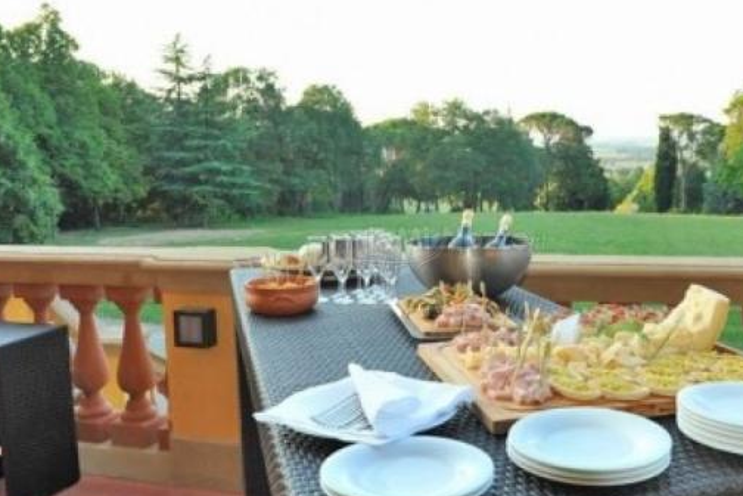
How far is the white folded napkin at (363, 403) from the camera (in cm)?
85.2
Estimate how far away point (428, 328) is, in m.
1.368
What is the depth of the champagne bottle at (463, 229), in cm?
175.5
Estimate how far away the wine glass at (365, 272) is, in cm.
188.0
